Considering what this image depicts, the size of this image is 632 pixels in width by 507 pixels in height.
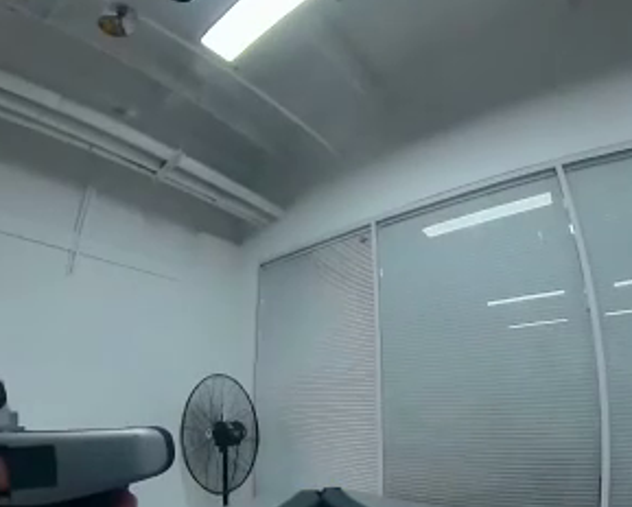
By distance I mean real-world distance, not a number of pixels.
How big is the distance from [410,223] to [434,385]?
923 millimetres

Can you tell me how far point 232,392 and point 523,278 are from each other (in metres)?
1.847

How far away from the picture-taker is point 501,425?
1.226 m

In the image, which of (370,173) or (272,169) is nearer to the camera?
(370,173)

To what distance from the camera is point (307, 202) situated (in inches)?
100.59

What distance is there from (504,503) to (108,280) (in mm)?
2505

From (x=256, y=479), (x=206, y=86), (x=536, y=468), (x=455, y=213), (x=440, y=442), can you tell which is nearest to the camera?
(x=536, y=468)

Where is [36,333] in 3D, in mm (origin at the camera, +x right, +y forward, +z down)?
(-1570, 1490, 365)

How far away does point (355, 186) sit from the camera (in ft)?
7.510

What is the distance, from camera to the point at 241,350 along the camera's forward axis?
2.412m

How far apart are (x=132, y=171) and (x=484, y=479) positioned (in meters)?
2.897

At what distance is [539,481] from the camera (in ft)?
3.367

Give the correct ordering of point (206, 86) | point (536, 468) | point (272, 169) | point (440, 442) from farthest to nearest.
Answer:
point (272, 169)
point (206, 86)
point (440, 442)
point (536, 468)

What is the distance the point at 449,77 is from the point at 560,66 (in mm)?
699

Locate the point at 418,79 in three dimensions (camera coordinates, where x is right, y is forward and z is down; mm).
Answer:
(706, 2255, -1245)

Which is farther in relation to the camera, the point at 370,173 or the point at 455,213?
the point at 370,173

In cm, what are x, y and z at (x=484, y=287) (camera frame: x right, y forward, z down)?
(82.3, 151.8, 14.1)

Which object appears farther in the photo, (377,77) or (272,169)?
(272,169)

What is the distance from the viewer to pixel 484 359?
4.563 ft

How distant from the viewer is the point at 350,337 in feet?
6.230

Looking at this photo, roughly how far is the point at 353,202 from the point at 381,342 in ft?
3.186

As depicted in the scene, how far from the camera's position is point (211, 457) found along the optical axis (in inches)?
69.78

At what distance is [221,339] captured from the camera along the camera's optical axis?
2335 mm
